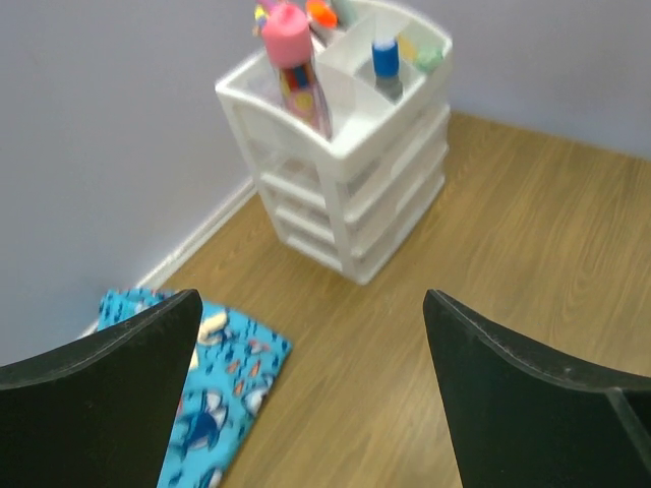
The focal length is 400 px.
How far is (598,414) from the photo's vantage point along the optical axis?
0.177 feet

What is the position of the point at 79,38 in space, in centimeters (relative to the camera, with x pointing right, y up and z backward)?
(-28.0, 23.8, -44.4)

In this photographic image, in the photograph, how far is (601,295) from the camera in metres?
0.488

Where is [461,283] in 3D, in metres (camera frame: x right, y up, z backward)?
(0.178, -0.046, -0.532)

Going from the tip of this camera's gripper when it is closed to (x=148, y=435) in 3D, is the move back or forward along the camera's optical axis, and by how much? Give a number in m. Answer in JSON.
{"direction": "back", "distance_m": 0.042}

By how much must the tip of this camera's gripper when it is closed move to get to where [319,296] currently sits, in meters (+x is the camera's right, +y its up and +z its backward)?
(-0.005, -0.048, -0.410)

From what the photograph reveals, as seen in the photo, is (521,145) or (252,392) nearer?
(252,392)

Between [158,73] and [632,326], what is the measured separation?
2.205ft

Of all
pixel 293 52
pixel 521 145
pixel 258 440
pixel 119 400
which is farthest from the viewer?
pixel 521 145

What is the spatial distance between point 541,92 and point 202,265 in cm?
63.1

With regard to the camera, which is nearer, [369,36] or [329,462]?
[329,462]

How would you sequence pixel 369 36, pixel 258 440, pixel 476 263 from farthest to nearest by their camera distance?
1. pixel 476 263
2. pixel 369 36
3. pixel 258 440

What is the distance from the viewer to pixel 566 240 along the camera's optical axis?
0.543 m

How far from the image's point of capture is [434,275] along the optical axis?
0.546 metres

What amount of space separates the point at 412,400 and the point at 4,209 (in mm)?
517

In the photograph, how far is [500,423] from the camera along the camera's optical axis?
0.278 ft

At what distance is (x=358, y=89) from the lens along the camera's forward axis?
437mm

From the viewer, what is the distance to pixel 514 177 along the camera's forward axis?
2.051ft

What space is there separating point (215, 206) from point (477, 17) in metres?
0.541

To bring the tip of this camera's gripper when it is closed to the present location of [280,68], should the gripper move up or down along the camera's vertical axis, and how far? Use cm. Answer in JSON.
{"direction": "up", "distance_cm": 18.4}

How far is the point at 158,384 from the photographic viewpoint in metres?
0.114

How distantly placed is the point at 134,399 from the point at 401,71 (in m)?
0.454

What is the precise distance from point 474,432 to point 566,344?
0.438m

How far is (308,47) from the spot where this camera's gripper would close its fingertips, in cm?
28.5

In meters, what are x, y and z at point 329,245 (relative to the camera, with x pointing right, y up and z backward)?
(0.001, 0.005, -0.553)

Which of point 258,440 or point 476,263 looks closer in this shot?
point 258,440

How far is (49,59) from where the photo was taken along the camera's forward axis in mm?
431
